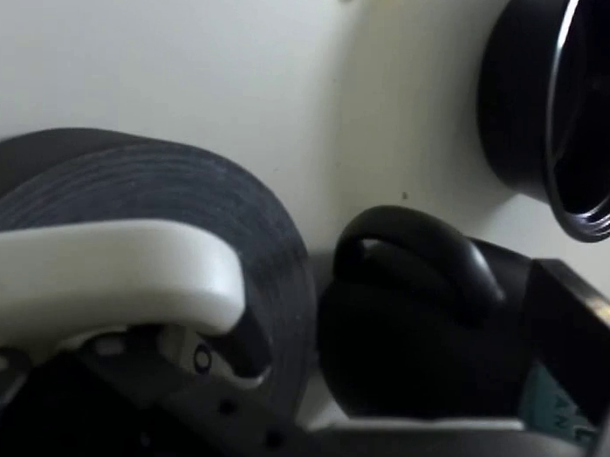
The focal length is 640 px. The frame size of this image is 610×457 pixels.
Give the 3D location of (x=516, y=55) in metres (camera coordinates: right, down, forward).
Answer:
(0.111, -0.092, 0.354)

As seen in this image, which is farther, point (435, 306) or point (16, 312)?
point (435, 306)

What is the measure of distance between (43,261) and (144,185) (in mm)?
68

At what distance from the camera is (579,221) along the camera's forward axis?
0.397m

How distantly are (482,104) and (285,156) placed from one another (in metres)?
0.150

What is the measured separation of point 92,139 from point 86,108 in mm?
26

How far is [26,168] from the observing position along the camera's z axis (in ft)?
0.549

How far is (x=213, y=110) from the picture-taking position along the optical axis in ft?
0.814

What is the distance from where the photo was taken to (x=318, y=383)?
32.2 centimetres

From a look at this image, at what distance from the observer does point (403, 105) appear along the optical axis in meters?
0.333

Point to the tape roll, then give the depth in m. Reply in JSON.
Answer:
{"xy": [224, 191], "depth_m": 0.203}

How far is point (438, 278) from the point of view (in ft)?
0.815

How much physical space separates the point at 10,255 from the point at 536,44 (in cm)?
30.4

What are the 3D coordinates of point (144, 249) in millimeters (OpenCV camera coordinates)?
(-31, 4, 121)

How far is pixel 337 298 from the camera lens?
0.956 ft

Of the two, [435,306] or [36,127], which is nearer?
[36,127]

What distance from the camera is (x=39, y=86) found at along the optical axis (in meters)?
0.196

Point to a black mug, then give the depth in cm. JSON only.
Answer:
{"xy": [425, 312], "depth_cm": 25.8}

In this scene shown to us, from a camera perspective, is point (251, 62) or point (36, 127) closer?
point (36, 127)

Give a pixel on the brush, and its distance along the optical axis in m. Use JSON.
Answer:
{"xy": [111, 278], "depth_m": 0.116}
